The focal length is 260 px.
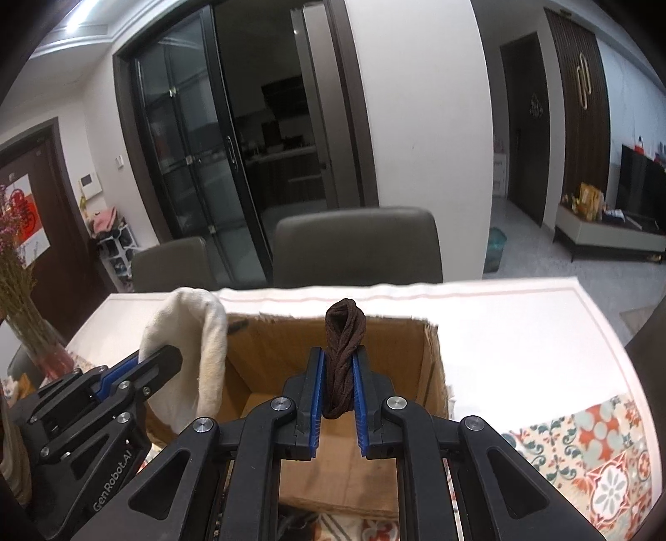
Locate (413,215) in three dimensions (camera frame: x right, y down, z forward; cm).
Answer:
(15.6, -14.6, 49.8)

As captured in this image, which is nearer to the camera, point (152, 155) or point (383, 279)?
point (383, 279)

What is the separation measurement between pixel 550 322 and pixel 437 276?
0.254 meters

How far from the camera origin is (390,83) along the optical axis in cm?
83.8

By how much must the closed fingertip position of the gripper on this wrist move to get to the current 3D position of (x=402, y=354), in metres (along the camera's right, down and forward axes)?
(0.057, 0.024, 0.088)

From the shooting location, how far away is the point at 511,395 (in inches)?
9.96

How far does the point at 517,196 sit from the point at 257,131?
3.498 metres

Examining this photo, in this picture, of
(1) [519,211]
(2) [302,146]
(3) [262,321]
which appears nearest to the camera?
(3) [262,321]

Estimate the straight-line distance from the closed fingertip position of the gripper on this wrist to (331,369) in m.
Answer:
0.021

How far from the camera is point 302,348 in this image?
238mm

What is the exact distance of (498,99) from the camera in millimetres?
2117

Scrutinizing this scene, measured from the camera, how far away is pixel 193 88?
0.979 meters

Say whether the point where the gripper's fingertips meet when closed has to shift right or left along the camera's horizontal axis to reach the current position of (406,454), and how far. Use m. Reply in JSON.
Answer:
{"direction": "right", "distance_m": 0.016}

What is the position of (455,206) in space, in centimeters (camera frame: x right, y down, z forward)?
(59.1, -40.0, 113.9)

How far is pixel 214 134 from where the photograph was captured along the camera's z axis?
1171mm

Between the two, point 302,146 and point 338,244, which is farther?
point 302,146

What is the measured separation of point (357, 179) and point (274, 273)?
0.849m

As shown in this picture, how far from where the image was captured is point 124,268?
4.895 ft

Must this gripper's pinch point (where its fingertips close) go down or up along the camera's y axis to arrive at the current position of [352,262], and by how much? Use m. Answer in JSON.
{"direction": "up", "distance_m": 0.089}

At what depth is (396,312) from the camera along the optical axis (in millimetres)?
422

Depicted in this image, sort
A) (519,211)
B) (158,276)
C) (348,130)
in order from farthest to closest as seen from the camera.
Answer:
(519,211), (348,130), (158,276)

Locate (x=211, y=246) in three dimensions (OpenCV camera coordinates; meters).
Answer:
(-0.886, -0.287, 1.642)

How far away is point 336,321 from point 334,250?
1.429 ft

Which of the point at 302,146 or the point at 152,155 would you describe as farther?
the point at 302,146

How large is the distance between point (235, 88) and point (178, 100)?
2.128 m

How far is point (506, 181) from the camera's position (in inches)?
102.82

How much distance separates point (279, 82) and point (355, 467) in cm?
361.3
